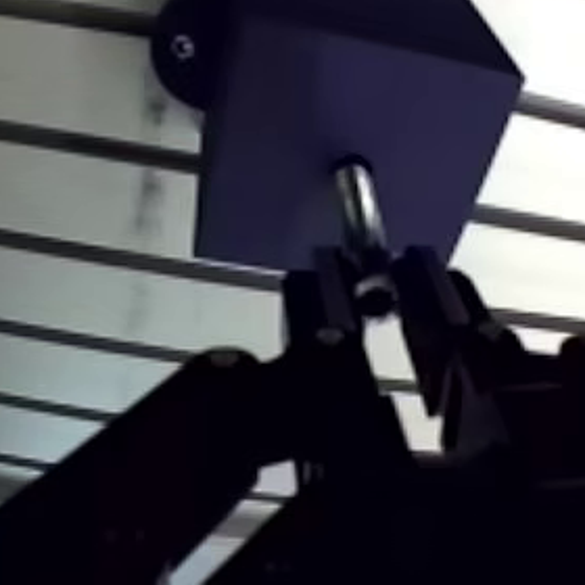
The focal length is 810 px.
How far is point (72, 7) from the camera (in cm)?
26.6
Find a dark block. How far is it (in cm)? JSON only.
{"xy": [370, 74], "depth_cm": 19.6}
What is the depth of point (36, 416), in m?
0.378
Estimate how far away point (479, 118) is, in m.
0.202
